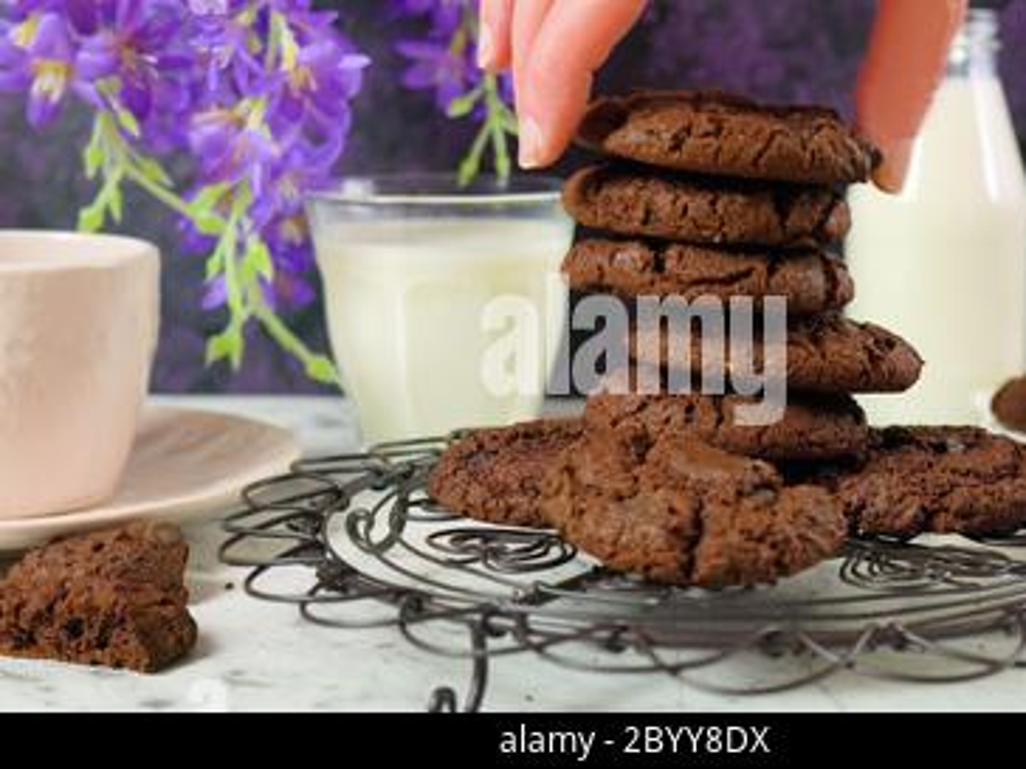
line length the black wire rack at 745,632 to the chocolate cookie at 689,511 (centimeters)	3
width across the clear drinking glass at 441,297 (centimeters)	9
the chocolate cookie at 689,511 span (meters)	0.08
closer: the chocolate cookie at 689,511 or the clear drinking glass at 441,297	chocolate cookie
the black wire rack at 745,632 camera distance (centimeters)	70
